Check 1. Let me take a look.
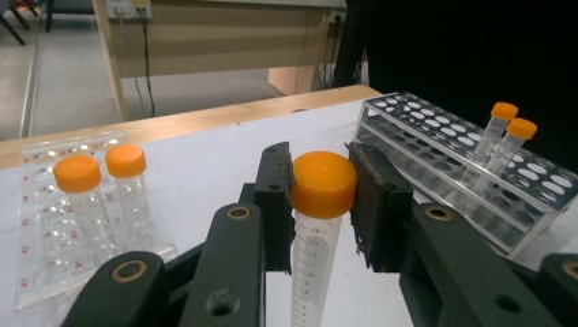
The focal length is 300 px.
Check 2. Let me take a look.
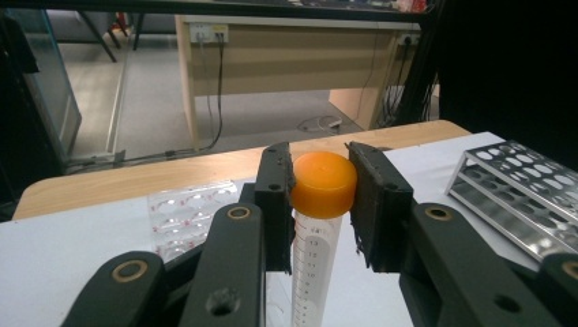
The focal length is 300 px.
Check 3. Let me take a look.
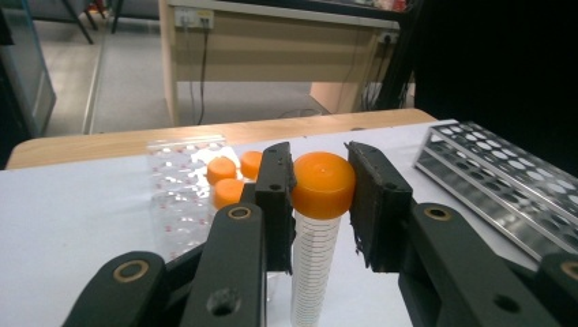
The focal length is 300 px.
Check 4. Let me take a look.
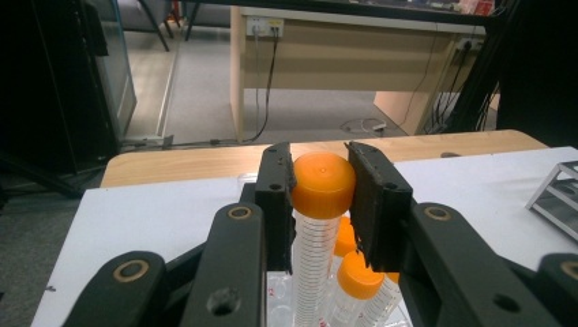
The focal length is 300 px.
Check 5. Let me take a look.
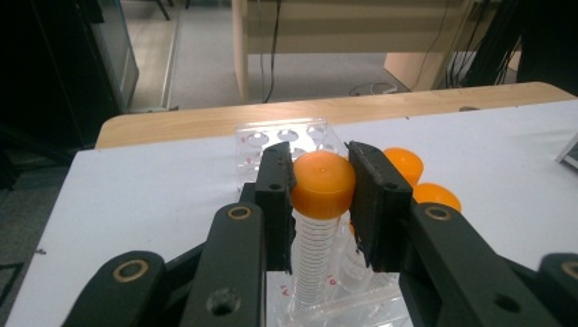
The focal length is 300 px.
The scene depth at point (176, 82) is 1.9m.
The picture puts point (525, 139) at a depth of 0.4m.
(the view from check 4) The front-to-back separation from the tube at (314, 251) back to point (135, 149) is 1.4m.
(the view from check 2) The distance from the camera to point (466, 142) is 0.6m.
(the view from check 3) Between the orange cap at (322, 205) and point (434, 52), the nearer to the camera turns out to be the orange cap at (322, 205).
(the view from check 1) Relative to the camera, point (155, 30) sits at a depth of 1.3m.
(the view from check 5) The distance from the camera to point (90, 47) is 1.1m.
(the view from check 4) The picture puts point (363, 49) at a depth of 1.5m.
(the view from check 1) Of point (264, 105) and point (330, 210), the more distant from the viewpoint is point (264, 105).
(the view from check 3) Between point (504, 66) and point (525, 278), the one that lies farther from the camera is point (504, 66).
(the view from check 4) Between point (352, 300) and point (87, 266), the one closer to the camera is point (352, 300).
